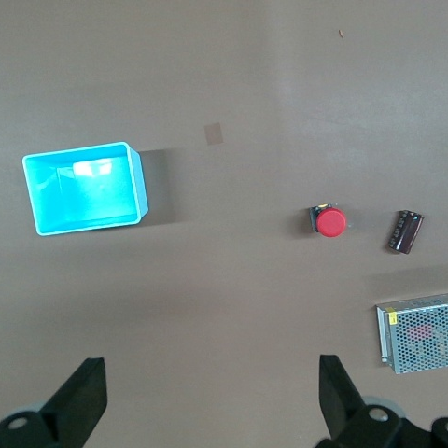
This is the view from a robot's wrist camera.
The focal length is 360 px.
1. Find the true width of the red button. Round it. Answer in a sentence.
The real-world width of the red button is close to 4 cm.
2. The red button — depth? Round it. Answer in a sentence.
The red button lies at roughly 47 cm from the camera.
